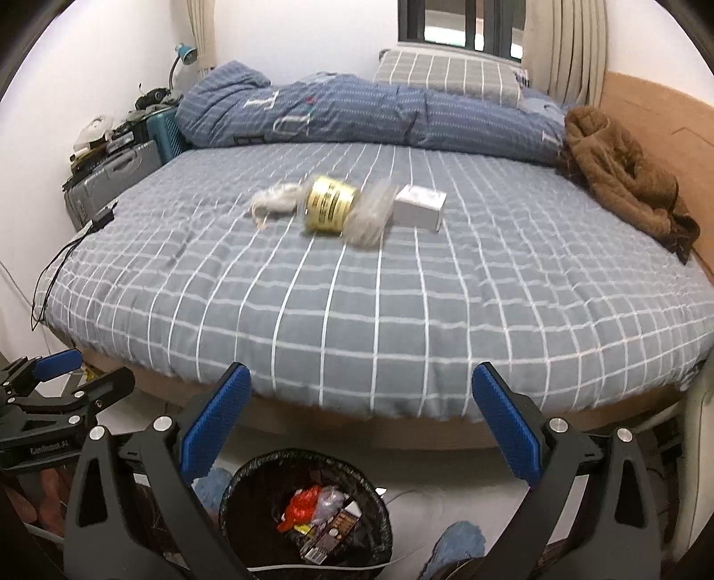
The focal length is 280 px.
Query: Which of the surface at (x=294, y=192) or the surface at (x=517, y=120) is the shorter distance from the camera? Format: JSON
Result: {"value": "surface at (x=294, y=192)"}
Query: Does the surface at (x=352, y=311) appear closer to the camera than the surface at (x=253, y=230) in this picture? Format: JSON
Result: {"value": true}
Query: Tell me which of the surface at (x=431, y=446) and the surface at (x=315, y=104) is more distant from the lens. Format: JSON
Result: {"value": "surface at (x=315, y=104)"}
Query: Let me know whether the surface at (x=301, y=282) is farther from the camera than 0.2 m. Format: JSON
Result: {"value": true}
Query: how far is the surface at (x=253, y=230) from the surface at (x=431, y=446) in real life
(in m) Format: JSON
Result: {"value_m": 0.450}
